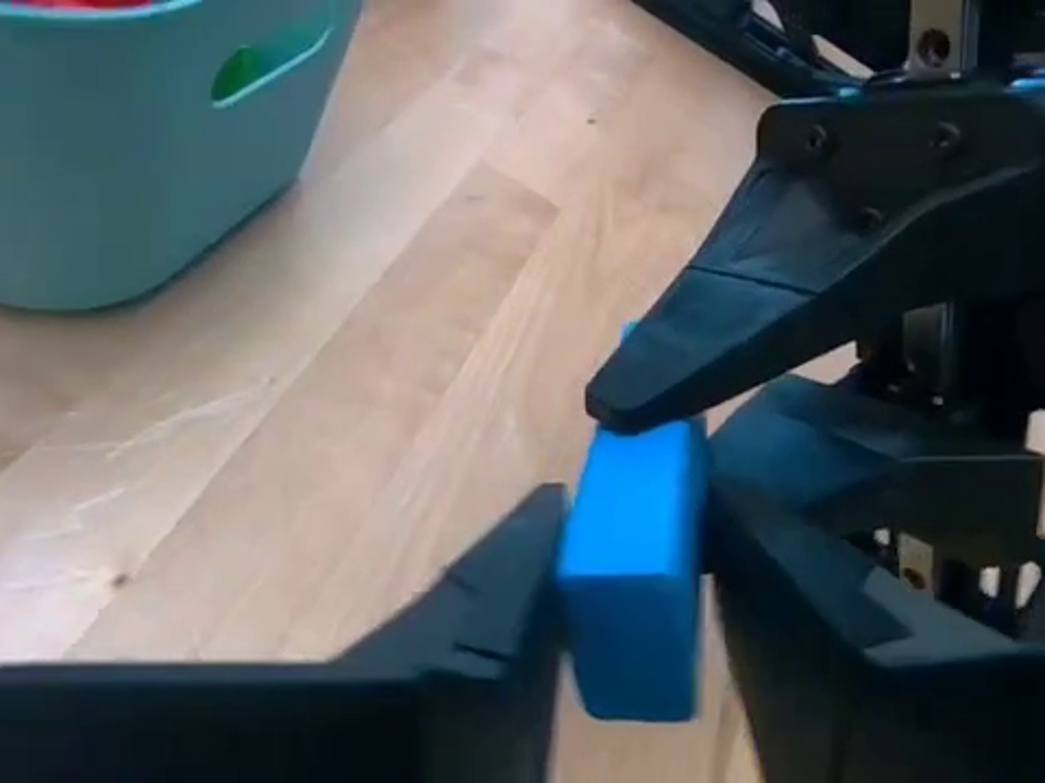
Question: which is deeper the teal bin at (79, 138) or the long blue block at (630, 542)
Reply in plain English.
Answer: Of the teal bin at (79, 138) and the long blue block at (630, 542), the one sitting further away is the teal bin.

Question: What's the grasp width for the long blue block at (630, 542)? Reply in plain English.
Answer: A grasp on the long blue block at (630, 542) requires a jaw opening of about 0.6 in.

